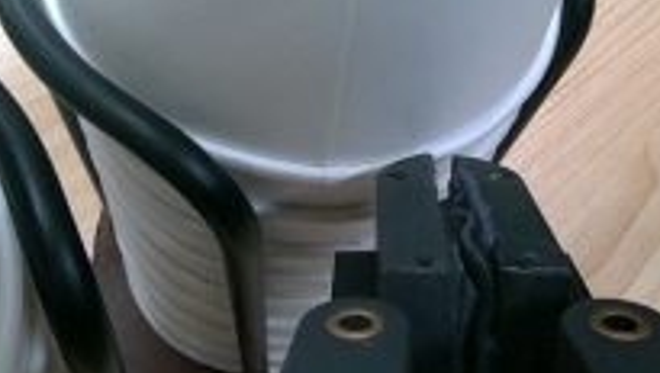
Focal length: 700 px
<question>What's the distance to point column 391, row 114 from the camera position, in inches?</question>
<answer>About 3.8 in.</answer>
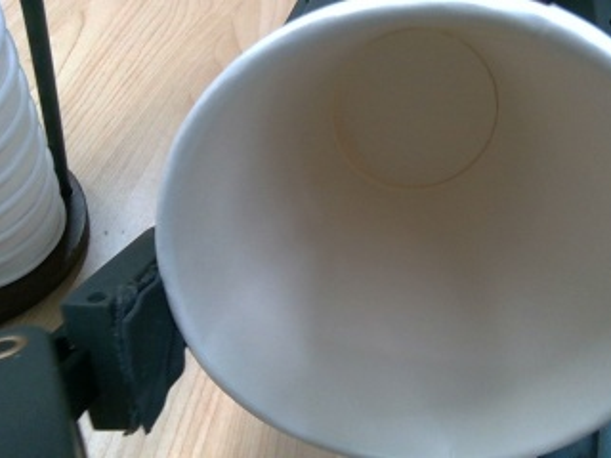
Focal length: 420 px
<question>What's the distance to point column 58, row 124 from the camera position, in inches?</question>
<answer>About 7.4 in.</answer>
